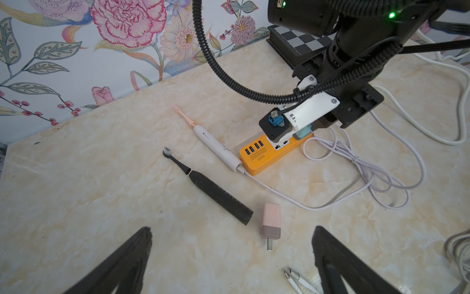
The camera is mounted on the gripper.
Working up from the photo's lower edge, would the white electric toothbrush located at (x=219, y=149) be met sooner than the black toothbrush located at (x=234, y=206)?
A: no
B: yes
A: no
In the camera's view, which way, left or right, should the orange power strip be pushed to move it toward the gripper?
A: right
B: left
B: left
